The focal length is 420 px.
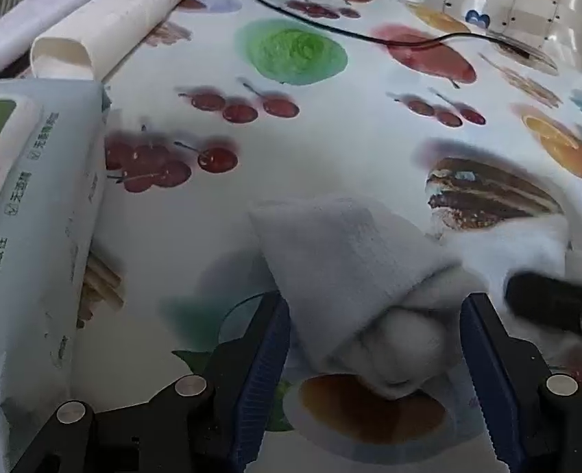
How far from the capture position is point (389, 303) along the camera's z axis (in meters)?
0.110

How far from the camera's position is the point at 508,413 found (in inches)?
2.64

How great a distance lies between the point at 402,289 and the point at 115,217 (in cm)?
12.4

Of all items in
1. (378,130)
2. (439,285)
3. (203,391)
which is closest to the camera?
(203,391)

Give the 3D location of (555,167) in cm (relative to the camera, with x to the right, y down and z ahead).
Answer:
(18.2, -4.6, 24.9)

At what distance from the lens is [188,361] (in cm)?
14.0

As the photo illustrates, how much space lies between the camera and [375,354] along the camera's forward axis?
12.3 cm

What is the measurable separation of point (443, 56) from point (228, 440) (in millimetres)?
354

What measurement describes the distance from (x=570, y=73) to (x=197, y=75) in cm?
41.9

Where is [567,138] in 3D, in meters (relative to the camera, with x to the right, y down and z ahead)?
(0.221, -0.077, 0.281)

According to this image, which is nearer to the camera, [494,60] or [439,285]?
[439,285]

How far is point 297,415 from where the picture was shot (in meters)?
0.133

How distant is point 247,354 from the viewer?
93mm

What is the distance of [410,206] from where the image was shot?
0.202m

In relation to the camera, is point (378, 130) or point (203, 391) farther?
point (378, 130)

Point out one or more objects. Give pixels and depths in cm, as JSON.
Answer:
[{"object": "fruit-print tablecloth", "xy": [347, 113], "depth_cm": 24.4}, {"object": "white tube", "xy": [120, 17], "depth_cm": 21.6}, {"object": "rolled grey-white sock", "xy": [354, 264], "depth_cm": 11.8}]

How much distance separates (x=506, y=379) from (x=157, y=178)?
164 millimetres

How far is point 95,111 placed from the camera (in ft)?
0.471
